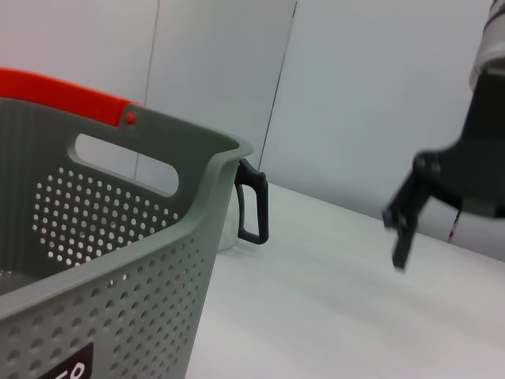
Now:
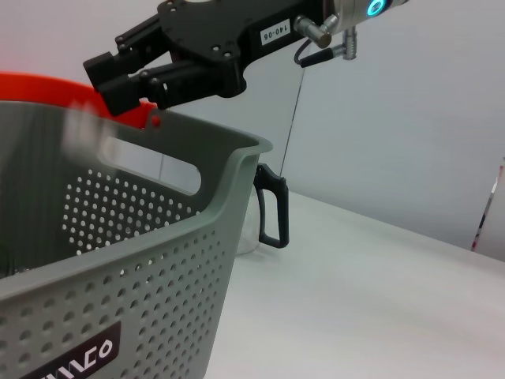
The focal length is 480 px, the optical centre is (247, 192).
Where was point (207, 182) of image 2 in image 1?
[185, 185]
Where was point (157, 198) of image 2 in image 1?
[132, 199]
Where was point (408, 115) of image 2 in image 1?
[387, 107]
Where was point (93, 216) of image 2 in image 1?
[65, 217]
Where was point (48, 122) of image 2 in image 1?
[16, 118]
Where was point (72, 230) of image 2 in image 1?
[43, 230]
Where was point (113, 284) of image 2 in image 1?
[84, 305]
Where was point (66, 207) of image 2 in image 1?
[36, 206]
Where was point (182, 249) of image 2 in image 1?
[159, 261]
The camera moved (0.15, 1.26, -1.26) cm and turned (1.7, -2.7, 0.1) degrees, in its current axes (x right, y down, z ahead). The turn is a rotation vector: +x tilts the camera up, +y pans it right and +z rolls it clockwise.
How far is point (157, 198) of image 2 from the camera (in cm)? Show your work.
Match in image 1: (132, 199)
Lens distortion: small
Corrected for the turn = (132, 199) rotated by (-1.7, 2.7, -0.1) degrees = (156, 213)
Shift in y = 213 - 198 = 15 px
Pixels from centre = 213 - 192 = 21 px
Depth = (focal length * move down - pixels from centre * move ahead) / shift = (480 * 1.26 - 21 * (-1.26)) / 15 = (604.8 - (-26.46)) / 15 = 631.26 / 15 = 42.1 cm
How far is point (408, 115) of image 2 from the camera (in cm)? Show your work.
Match in image 1: (387, 107)
Lens distortion: small
Corrected for the turn = (387, 107) rotated by (-1.7, 2.7, -0.1) degrees = (411, 120)
Shift in y = 120 - 115 = 5 px, too small to triangulate
Depth by eye ≈ 86.6 cm
